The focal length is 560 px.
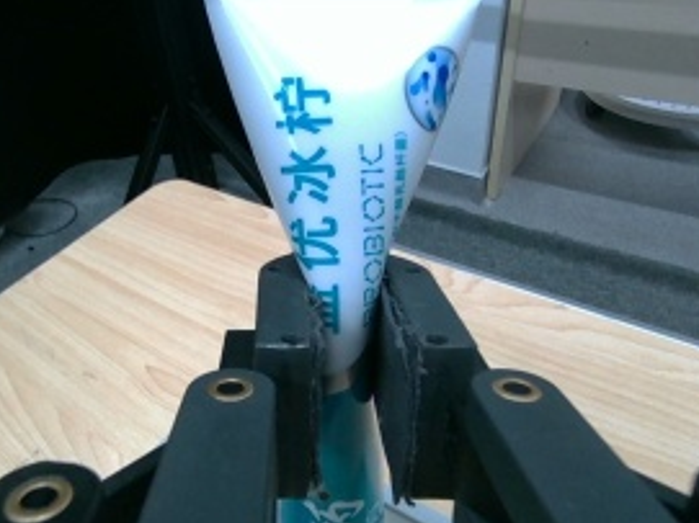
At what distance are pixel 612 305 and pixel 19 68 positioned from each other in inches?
57.59

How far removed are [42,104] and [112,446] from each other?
4.484 ft

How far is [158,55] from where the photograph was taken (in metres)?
1.297

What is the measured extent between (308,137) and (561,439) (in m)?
0.049

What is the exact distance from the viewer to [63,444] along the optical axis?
1.032ft

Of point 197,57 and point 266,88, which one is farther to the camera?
point 197,57

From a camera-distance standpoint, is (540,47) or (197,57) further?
(197,57)

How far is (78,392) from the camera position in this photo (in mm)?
343

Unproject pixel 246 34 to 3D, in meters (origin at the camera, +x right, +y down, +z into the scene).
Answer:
(-0.014, -0.030, 0.072)

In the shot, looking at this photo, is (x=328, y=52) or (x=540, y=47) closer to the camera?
(x=328, y=52)

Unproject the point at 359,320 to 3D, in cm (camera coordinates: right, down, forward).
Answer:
(0.1, 1.0, 9.3)

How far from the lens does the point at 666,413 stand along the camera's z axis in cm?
32.3

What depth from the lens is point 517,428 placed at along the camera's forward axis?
0.212ft

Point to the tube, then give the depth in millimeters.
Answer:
(331,122), 77 millimeters

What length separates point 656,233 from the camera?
135.9 cm

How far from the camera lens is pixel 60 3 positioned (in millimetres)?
1329

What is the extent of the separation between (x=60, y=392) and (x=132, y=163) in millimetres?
1579

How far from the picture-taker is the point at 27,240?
149.9cm
